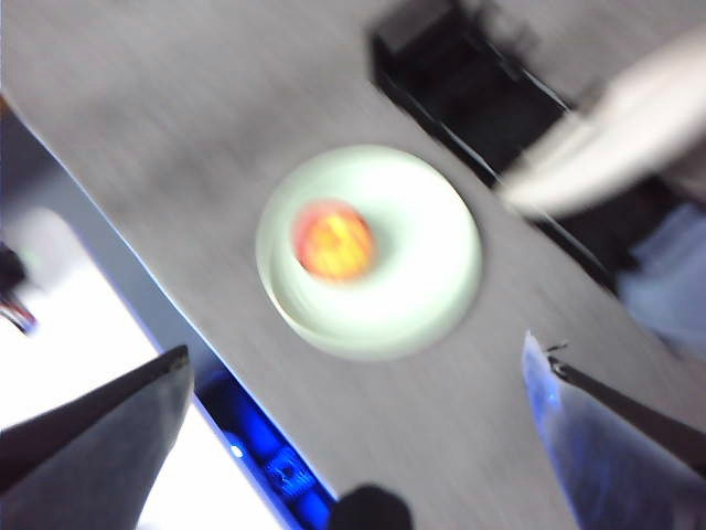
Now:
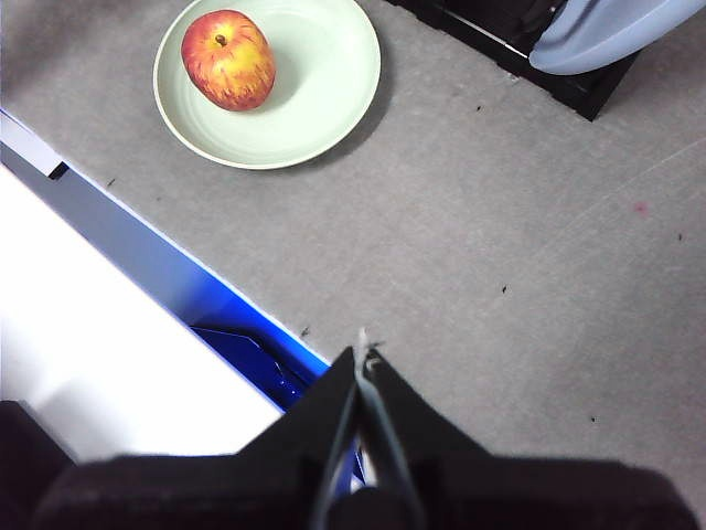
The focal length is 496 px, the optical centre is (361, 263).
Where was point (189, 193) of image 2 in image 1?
[274, 349]
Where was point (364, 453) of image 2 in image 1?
on the gripper
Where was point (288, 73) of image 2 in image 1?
[382, 244]
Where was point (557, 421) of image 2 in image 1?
out of view
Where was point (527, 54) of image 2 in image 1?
[617, 276]
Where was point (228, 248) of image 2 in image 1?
[302, 413]
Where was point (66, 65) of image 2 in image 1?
[182, 200]
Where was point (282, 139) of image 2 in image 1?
[368, 312]
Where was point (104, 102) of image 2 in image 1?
[211, 243]
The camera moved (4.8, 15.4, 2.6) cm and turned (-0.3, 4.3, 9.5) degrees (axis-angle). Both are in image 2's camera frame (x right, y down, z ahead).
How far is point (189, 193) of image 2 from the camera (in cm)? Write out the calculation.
Match in image 1: (274, 349)
Lens distortion: small
Without the rotation = (274, 349) rotated by (0.3, -4.3, -9.5) degrees = (251, 364)
Parallax in y = 364 - 193 = 171 px
Pixels from centre = 364 - 263 = 101 px
Depth = (focal length × move down - pixels from centre × move ahead) / parallax = (496 × 15.4 - 101 × 2.6) / 171 = (7638.4 - 262.6) / 171 = 7375.8 / 171 = 43.1 cm
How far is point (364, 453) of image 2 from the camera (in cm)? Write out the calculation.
Match in image 1: it moves with the camera, so can't triangulate
Depth by eye ≈ 11.2 cm
